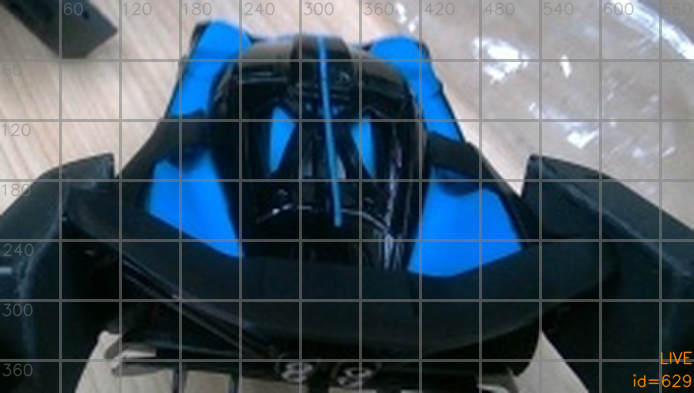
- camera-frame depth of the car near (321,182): 3.6 inches
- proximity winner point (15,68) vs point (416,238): point (416,238)
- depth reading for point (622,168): 8.1 inches
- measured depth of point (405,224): 3.6 inches
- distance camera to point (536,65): 9.0 inches
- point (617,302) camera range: 3.4 inches
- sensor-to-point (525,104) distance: 8.5 inches
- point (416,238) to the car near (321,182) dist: 0.6 inches
